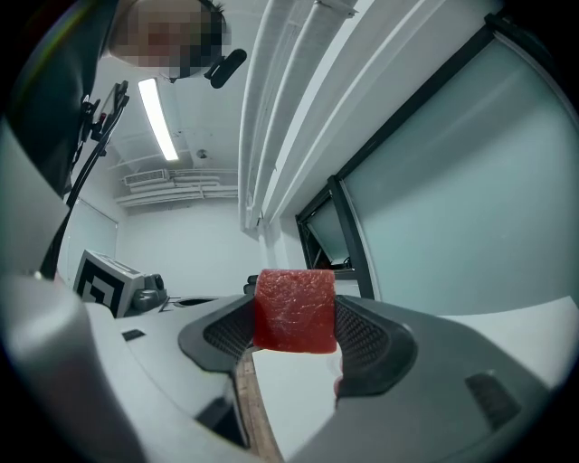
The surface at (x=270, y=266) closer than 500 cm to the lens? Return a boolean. True
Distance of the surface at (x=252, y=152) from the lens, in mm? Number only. 1007
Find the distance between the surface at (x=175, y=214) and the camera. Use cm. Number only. 238.7
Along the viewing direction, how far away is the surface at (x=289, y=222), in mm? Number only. 1987
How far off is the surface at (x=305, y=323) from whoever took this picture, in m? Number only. 0.085
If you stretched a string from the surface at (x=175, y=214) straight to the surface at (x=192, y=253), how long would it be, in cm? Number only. 93.4
